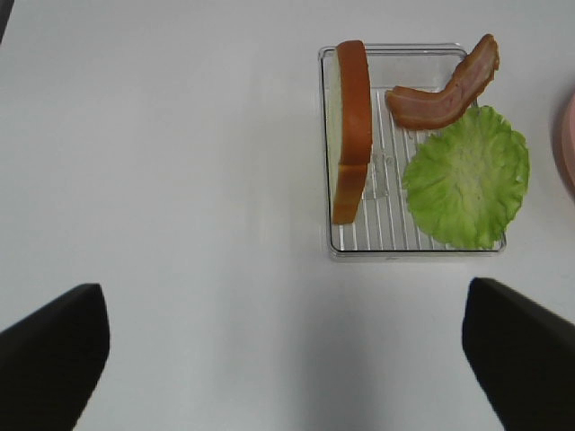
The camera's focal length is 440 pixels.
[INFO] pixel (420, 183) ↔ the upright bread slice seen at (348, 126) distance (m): 0.142
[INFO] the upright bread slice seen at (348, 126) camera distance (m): 0.282
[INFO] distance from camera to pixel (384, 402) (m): 0.338
